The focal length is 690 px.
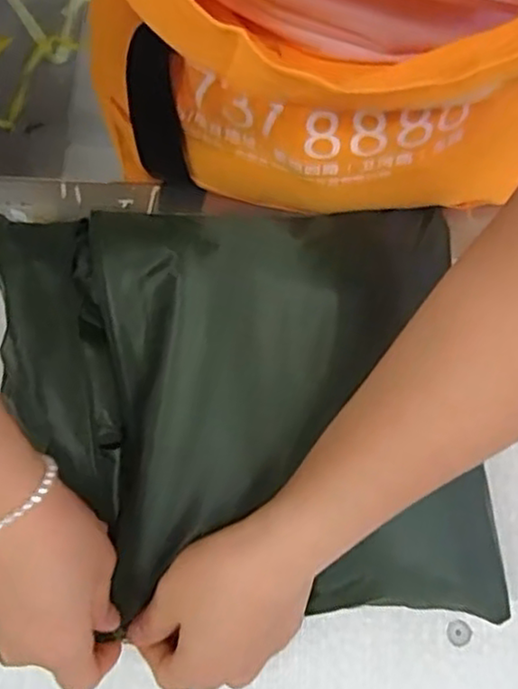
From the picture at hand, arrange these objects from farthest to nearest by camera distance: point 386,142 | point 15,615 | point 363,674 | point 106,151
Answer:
point 106,151 > point 363,674 > point 386,142 > point 15,615

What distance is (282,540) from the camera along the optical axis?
0.309 m

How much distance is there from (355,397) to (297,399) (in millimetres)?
63

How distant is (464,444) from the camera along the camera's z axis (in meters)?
0.288

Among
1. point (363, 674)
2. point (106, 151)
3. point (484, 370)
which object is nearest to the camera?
point (484, 370)

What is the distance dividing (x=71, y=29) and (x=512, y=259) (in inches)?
56.21

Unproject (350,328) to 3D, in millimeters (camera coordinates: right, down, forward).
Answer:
(51, -9, 382)

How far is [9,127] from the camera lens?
138.1cm

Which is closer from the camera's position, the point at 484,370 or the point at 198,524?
the point at 484,370

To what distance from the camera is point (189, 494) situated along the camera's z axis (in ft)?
1.202

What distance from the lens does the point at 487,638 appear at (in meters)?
0.405

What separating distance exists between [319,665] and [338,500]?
0.152 meters

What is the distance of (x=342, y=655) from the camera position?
1.317 feet

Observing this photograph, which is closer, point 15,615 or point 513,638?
point 15,615

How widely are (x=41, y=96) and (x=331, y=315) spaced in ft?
4.085

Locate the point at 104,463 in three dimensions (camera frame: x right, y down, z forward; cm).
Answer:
(-8.5, 6.5, 37.8)

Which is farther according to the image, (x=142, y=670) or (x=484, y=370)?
(x=142, y=670)

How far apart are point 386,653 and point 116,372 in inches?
8.91

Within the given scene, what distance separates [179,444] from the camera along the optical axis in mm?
369

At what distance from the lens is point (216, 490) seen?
367mm

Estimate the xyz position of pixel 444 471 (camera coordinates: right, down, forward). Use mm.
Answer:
(80, 55, 296)

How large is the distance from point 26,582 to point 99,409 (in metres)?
0.104

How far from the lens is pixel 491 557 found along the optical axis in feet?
1.255
